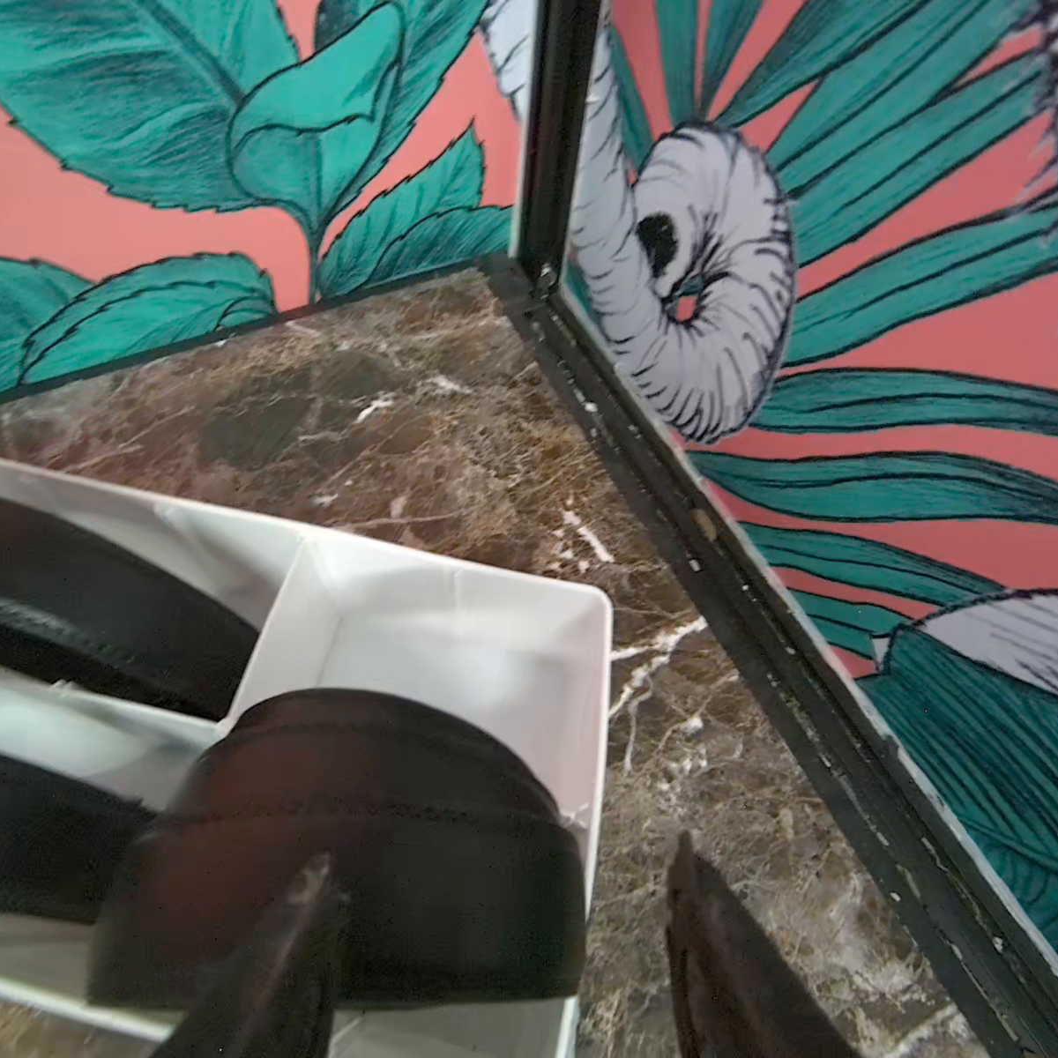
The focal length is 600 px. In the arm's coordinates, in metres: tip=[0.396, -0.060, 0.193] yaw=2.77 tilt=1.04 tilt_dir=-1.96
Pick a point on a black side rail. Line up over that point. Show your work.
Black side rail: pixel (735, 587)
Going straight down, the gripper lands at: (486, 930)
Error right in the picture ~ 0.144 m
Error up in the picture ~ 0.164 m
Picture right, in the arm's axes = (cos(yaw), sin(yaw)) = (cos(2.77), sin(2.77)) = (-0.932, 0.363)
Picture up, in the arm's axes = (-sin(yaw), cos(yaw)) = (-0.363, -0.932)
Move = error right * picture right + error up * picture up = 0.144 * (-0.932, 0.363) + 0.164 * (-0.363, -0.932) = (-0.194, -0.101) m
Target = tip + move = (0.396, -0.060) + (-0.194, -0.101) = (0.202, -0.161) m
Length of the move = sqrt((-0.194)**2 + (-0.101)**2) = 0.219 m
Already lined up (within 0.02 m)? 0.219 >= 0.02, so no
